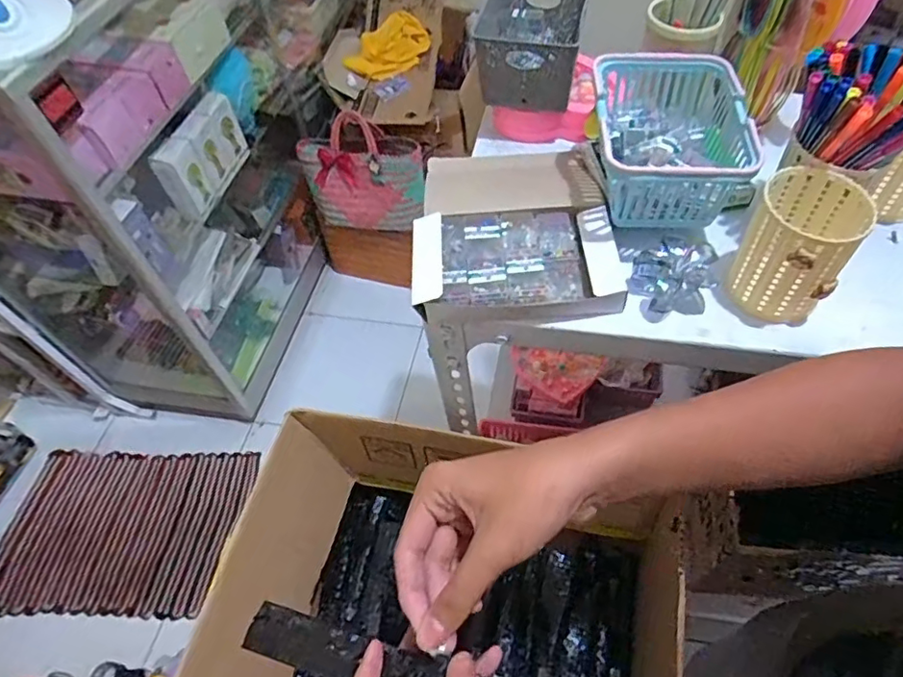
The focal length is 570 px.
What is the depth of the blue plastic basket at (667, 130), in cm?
51.8
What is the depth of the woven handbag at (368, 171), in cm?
159.4
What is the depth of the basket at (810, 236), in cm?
48.0
